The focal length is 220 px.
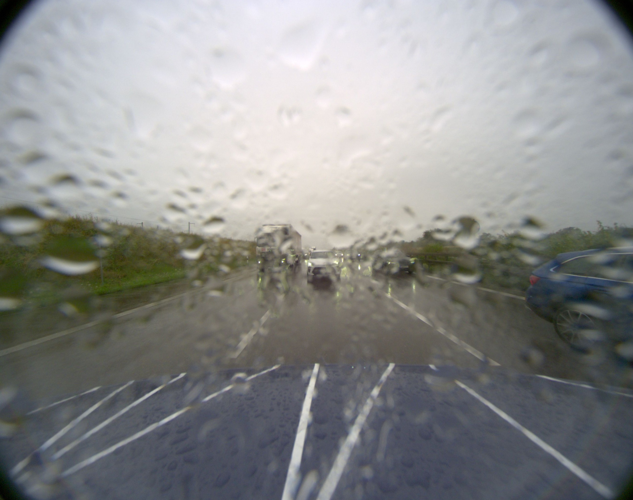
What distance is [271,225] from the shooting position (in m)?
20.3

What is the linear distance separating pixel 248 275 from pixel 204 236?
22.0 metres

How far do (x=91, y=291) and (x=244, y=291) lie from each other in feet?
20.3

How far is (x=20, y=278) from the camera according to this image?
9.26m

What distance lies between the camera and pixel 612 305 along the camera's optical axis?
8.94 feet

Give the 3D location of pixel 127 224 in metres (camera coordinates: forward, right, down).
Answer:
(21.22, -18.21, -2.70)

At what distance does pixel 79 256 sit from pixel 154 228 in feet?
37.2

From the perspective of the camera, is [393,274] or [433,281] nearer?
[433,281]

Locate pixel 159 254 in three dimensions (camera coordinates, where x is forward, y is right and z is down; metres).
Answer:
(19.63, -13.93, 0.15)

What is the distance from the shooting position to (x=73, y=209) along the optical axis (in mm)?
16023

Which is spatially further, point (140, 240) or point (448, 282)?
point (140, 240)

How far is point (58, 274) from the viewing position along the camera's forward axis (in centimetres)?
1091

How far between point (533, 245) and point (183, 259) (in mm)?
24276

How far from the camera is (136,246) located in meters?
17.2

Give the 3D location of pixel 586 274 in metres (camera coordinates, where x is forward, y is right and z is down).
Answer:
(3.31, 3.99, 0.32)

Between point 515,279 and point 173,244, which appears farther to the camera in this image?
point 173,244

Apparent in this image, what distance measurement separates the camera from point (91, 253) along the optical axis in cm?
1329

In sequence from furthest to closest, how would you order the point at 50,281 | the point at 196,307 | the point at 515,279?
1. the point at 50,281
2. the point at 196,307
3. the point at 515,279

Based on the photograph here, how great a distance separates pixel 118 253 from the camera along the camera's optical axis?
606 inches

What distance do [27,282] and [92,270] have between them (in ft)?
9.64

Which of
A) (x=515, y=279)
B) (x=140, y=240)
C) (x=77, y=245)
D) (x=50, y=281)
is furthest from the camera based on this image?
(x=140, y=240)

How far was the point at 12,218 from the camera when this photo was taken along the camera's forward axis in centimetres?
1245

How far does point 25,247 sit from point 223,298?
11.7 metres
